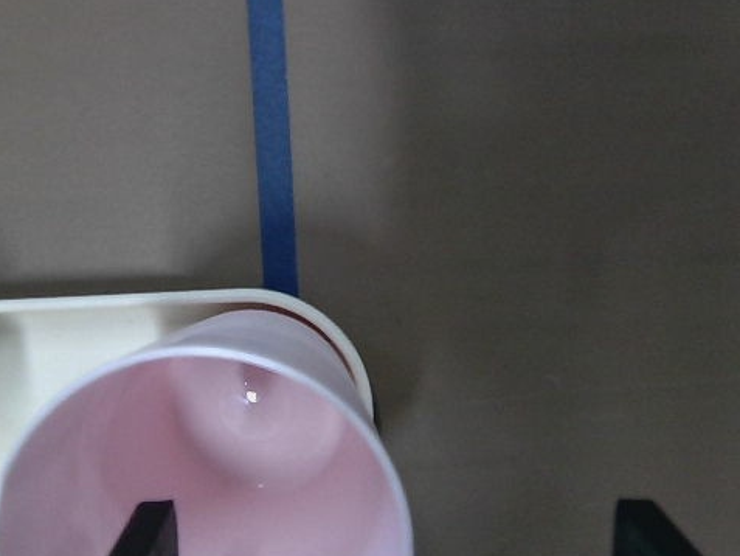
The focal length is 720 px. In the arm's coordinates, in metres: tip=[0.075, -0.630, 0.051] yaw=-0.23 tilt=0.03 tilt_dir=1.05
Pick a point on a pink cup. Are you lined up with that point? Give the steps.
Pink cup: at (238, 420)
Spot straight below the gripper: (402, 514)
Gap right in the picture ≈ -0.044 m
Gap up in the picture ≈ 0.006 m
Picture right, in the arm's axes = (cos(yaw), sin(yaw)) = (cos(-0.23), sin(-0.23)) = (0.974, -0.228)
Picture up, in the arm's axes = (-sin(yaw), cos(yaw)) = (0.228, 0.974)
Move = gap right · picture right + gap up · picture up = -0.044 · (0.974, -0.228) + 0.006 · (0.228, 0.974) = (-0.041, 0.016) m
New position = tip + move = (0.075, -0.630) + (-0.041, 0.016) = (0.034, -0.614) m
Distance to move = √((-0.041)² + 0.016²) = 0.044 m
Lined up (within 0.02 m)? 0.044 ≥ 0.02, so no
